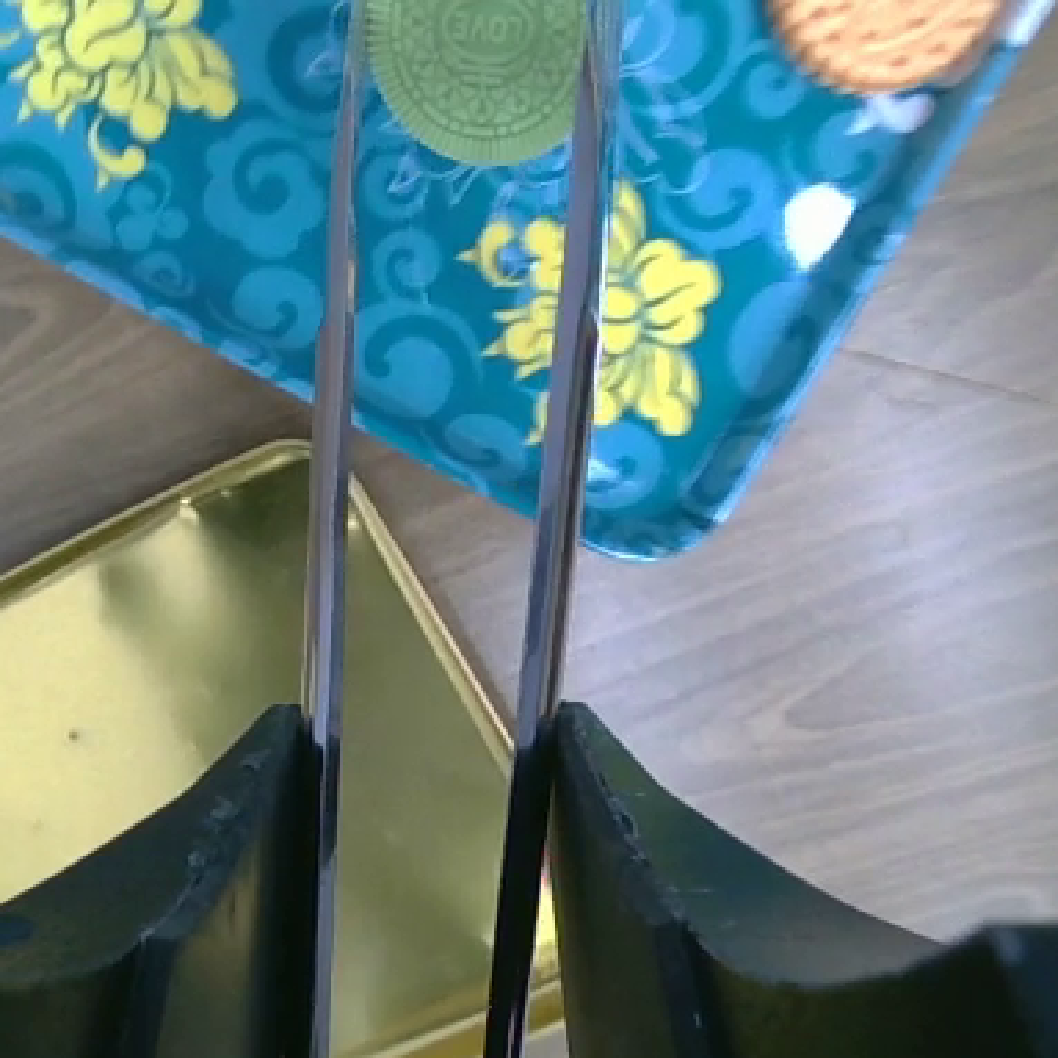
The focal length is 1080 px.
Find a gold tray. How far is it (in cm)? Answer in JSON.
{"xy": [48, 708], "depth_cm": 28.6}
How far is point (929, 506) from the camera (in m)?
0.265
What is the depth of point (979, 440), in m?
0.260
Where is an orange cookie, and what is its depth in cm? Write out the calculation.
Position in the image: (882, 9)
Opposite edges: (774, 11), (998, 11)
Apparent size = 998 - 774 = 224 px
Actual size ≈ 4.6 cm
Depth = focal length × actual size / apparent size = 1080 × 4.6 / 224 = 22.2 cm
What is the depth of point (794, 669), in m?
0.277
